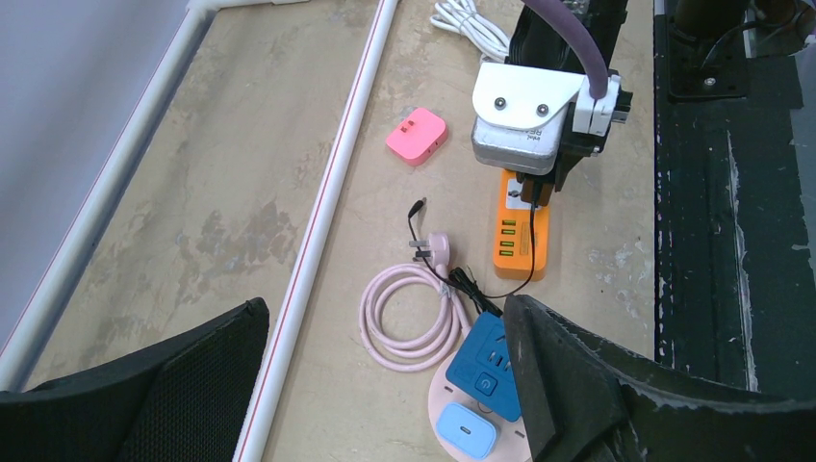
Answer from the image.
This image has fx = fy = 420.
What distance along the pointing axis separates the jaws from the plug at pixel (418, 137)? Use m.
The plug at pixel (418, 137) is 0.330 meters ahead.
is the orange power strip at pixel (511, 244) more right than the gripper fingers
yes
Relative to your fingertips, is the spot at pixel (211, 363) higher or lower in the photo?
In the photo, the spot at pixel (211, 363) appears lower than the fingertips.
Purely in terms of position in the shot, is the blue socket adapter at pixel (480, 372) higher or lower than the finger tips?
The blue socket adapter at pixel (480, 372) is lower in the shot.
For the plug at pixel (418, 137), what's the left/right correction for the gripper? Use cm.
Something like 1.3 centimeters right.
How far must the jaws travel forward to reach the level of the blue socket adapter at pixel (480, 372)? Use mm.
Around 42 millimeters forward.
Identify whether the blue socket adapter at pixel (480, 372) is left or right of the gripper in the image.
From what I can see, right.
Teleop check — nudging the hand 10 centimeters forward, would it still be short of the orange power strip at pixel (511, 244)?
yes
